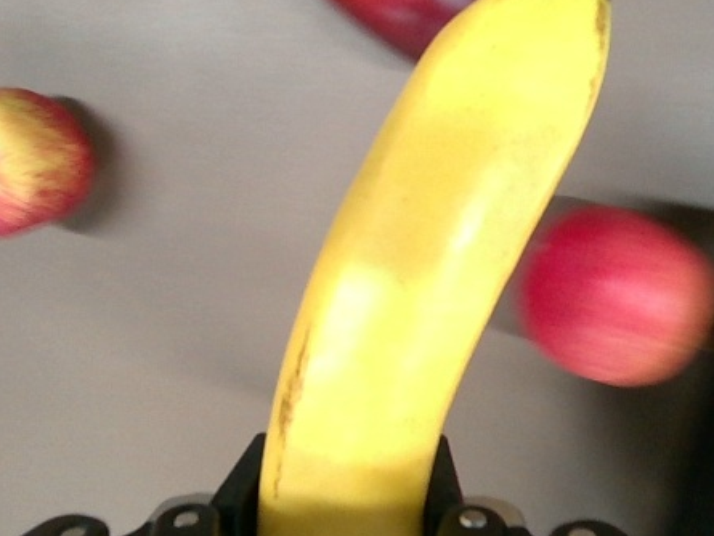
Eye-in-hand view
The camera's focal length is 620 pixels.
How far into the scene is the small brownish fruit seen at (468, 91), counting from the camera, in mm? No small brownish fruit in view, so I can't say.
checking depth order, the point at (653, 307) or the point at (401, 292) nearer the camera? The point at (401, 292)
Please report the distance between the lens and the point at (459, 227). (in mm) 105 mm
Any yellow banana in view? Yep
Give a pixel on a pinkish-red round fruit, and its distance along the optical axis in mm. (620, 296), 242 mm
